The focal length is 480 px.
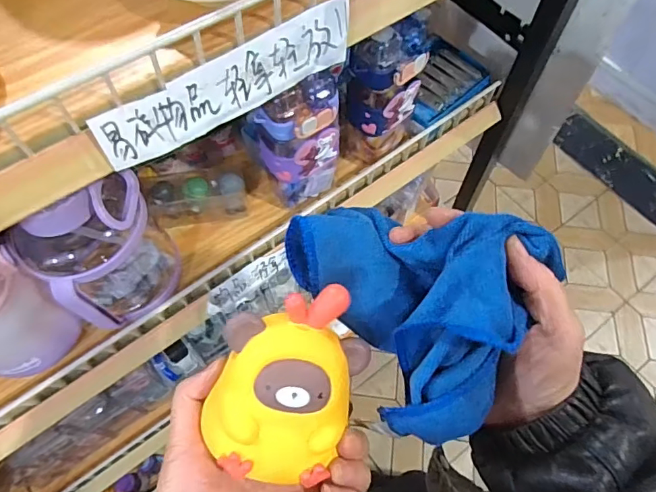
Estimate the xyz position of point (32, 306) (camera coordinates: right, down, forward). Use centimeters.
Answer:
(-27.5, 5.6, 45.1)

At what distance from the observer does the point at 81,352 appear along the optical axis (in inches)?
19.70

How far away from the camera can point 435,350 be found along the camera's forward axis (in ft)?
0.863

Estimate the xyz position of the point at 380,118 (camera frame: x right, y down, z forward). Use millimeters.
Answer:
(59, -143, 540)

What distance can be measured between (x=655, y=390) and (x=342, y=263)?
4.487 ft

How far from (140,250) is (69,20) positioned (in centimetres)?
27.1

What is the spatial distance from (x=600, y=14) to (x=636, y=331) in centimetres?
112.0

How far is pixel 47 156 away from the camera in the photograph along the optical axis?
0.293 m

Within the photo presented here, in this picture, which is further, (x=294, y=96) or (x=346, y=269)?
(x=294, y=96)

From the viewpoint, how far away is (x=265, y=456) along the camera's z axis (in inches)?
10.34

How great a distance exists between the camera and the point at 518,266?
0.851 feet

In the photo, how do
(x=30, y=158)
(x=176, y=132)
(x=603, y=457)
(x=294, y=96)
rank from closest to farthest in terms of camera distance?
(x=603, y=457)
(x=30, y=158)
(x=176, y=132)
(x=294, y=96)

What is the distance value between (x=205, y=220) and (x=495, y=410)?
16.60 inches

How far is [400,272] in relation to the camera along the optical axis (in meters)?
0.292

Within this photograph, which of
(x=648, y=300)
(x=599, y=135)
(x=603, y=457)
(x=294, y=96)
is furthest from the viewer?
(x=599, y=135)

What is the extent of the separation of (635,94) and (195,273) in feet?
5.569

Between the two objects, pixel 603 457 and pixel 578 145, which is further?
pixel 578 145

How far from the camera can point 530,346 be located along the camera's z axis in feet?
0.871

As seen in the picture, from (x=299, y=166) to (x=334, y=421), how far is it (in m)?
0.311

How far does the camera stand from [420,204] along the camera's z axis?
1.024 metres

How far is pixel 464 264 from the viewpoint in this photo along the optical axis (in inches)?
10.26

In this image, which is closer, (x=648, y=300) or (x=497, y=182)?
(x=648, y=300)

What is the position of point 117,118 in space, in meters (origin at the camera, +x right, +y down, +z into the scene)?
(-0.130, -0.079, 0.300)
